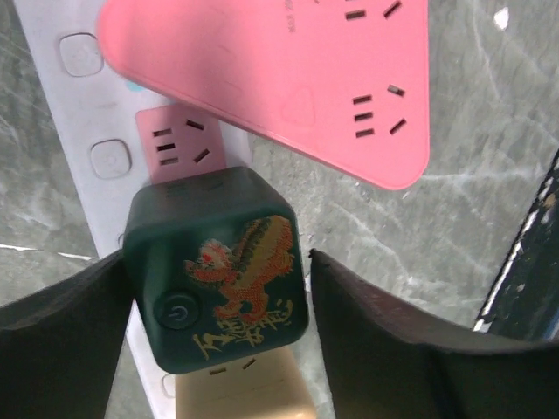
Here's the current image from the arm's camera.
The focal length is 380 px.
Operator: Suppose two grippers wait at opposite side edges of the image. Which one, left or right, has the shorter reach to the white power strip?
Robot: Left.
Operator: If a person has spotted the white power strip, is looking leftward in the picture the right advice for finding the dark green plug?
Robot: No.
